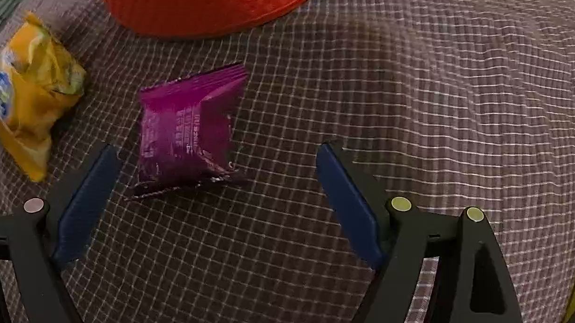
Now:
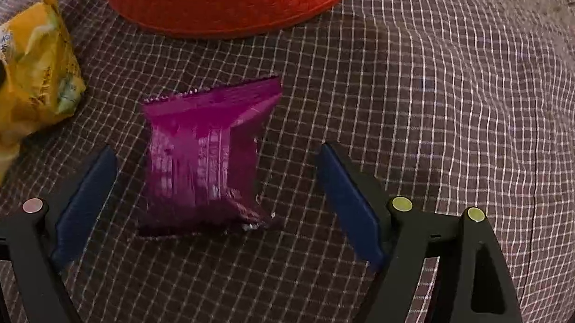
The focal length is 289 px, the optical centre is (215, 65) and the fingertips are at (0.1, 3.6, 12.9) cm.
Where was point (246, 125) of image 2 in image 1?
[215, 101]
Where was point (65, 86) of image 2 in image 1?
[71, 73]
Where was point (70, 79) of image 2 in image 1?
[71, 68]
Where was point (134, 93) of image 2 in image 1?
[133, 86]
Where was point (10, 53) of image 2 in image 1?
[17, 65]
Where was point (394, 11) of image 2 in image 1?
[356, 6]
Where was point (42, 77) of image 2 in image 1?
[48, 75]
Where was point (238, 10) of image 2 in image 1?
[219, 13]
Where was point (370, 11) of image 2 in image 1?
[333, 7]
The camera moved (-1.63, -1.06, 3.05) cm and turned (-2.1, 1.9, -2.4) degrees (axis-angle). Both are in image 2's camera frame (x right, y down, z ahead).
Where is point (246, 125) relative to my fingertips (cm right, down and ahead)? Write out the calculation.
In image 1: (215, 101)
Lens distortion: small
Corrected for the turn = (215, 101) rotated by (2.1, -1.9, 2.4) degrees = (204, 90)
Parallax in x = 204 - 246 = -42 px
Pixels from centre = 204 - 215 = -11 px
Depth = (focal length * move right - pixels from centre * move ahead) / parallax = (289 * (-1.63) - (-11) * 3.05) / (-42) = (-471.07 - (-33.55)) / (-42) = -437.52 / (-42) = 10.4 cm
Right of the camera = (x - centre x) * depth / focal length = (246 - 215) * 10.4 / 289 = 1.1 cm
Down from the camera = (y - centre y) * depth / focal length = (125 - 65) * 10.4 / 289 = 2.2 cm
From the fingertips = (right, down, depth) - fingertips = (1.1, 2.2, 10.4) - (0.1, 3.6, 12.9) = (1.0, -1.4, -2.5) cm
Between the fingers? no
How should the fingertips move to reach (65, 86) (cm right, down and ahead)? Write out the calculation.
In image 1: (71, 73)
Lens distortion: too large to triangulate
Depth by eye ≈ 14.6 cm
Right of the camera ≈ -8.4 cm
Down from the camera ≈ 1.2 cm
From the fingertips = (right, down, depth) - fingertips = (-8.4, 1.2, 14.6) - (0.1, 3.6, 12.9) = (-8.5, -2.4, 1.7) cm
Between the fingers? no
